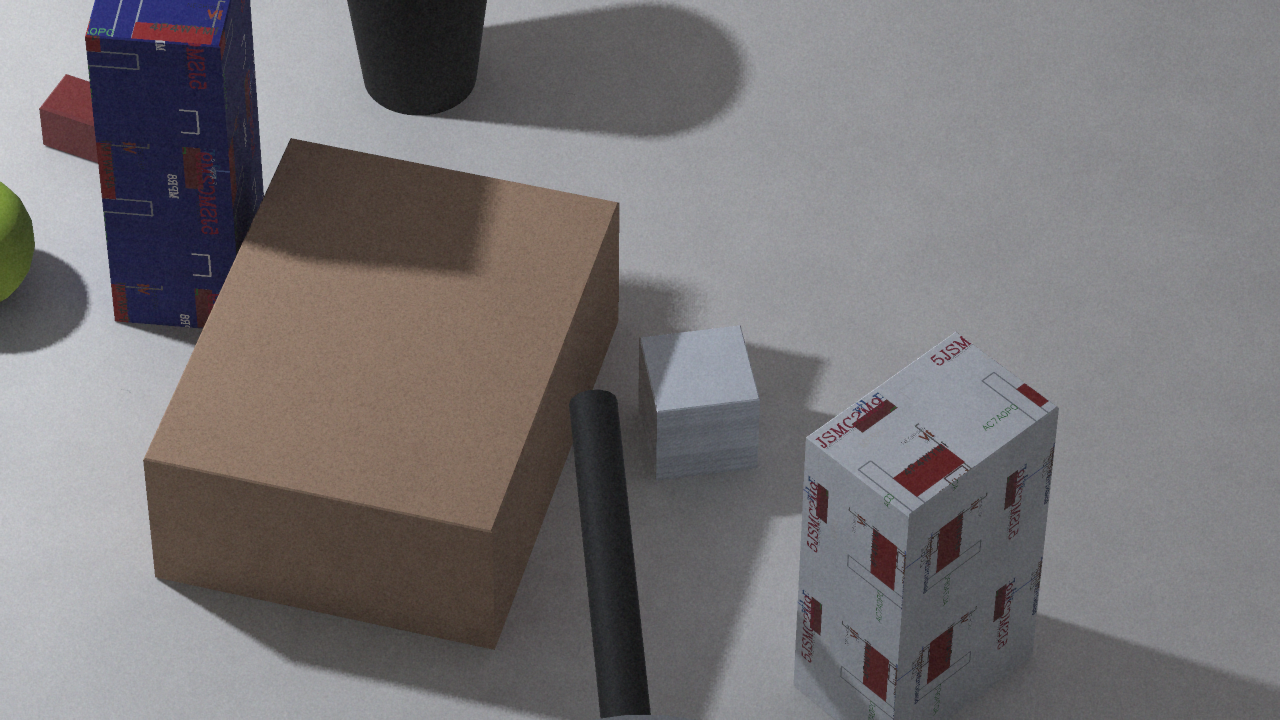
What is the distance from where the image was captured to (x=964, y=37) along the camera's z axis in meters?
2.477

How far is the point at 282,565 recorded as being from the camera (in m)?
2.188

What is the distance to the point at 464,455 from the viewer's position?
2.162 metres

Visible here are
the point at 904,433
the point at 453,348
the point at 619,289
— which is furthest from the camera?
the point at 619,289

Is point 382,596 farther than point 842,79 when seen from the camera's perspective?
No

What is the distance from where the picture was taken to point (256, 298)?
87.72 inches

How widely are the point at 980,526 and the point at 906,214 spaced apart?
343mm

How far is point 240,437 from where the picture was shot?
2.168 metres

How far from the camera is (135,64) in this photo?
2202 mm

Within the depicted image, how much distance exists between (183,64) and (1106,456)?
479 millimetres

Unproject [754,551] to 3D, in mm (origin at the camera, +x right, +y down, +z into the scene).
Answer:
(54, 90, 2234)

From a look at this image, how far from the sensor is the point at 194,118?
2.223 metres

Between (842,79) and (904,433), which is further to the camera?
(842,79)

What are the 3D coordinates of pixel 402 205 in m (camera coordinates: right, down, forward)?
(-0.114, -0.074, 2.271)

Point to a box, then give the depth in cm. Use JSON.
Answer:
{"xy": [174, 150], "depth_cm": 224.0}

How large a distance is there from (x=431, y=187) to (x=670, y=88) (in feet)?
0.700

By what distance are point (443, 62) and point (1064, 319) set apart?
34.2cm

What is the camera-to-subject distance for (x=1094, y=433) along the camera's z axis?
2.287 metres
